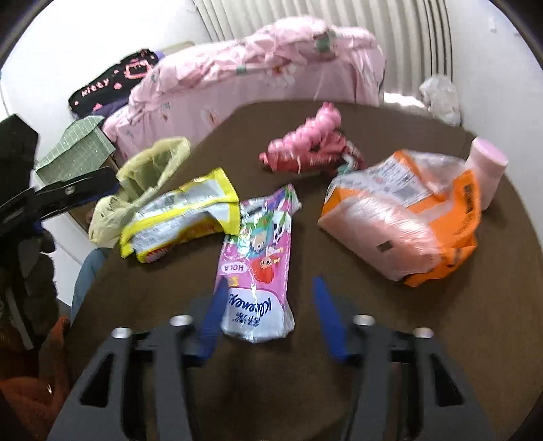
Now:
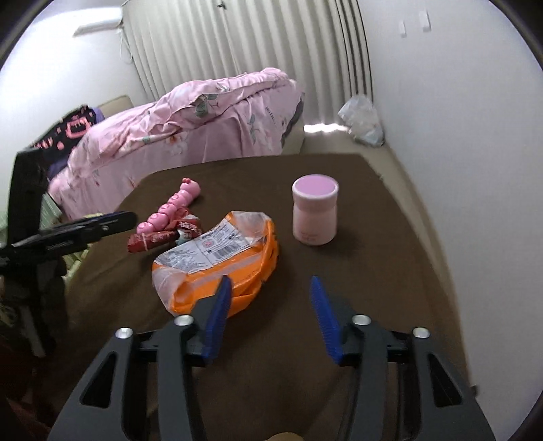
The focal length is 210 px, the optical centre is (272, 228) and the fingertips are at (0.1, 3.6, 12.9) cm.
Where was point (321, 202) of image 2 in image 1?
[498, 168]
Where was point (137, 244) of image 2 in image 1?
[289, 162]
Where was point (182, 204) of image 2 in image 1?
[326, 130]
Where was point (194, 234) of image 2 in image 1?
[359, 166]
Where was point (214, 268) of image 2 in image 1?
[411, 209]
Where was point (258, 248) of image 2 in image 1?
[440, 197]
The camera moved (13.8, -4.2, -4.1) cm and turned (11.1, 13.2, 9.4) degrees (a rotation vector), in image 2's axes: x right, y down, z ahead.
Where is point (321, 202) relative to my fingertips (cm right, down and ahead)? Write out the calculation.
Same point in image 1: (498, 168)
Lens distortion: too large to triangulate
Depth ≈ 20.8 cm
Right of the camera = (x - centre x) · depth / focal length = (321 - 272) · 20.8 / 210 = 4.9 cm
Down from the camera = (y - centre y) · depth / focal length = (202 - 228) · 20.8 / 210 = -2.6 cm
Offset = (right, down, depth) - fingertips = (4.9, -2.6, 20.8) - (0.1, 3.6, 12.9) = (4.8, -6.2, 7.9) cm
Between the fingers? no
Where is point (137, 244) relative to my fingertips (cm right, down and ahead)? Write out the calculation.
Same point in image 1: (289, 162)
Lens distortion: too large to triangulate
Depth ≈ 23.1 cm
Right of the camera ≈ -17.4 cm
Down from the camera ≈ 2.1 cm
Offset = (right, down, depth) - fingertips = (-17.4, 2.1, 23.1) - (0.1, 3.6, 12.9) = (-17.5, -1.5, 10.2) cm
Between the fingers? no
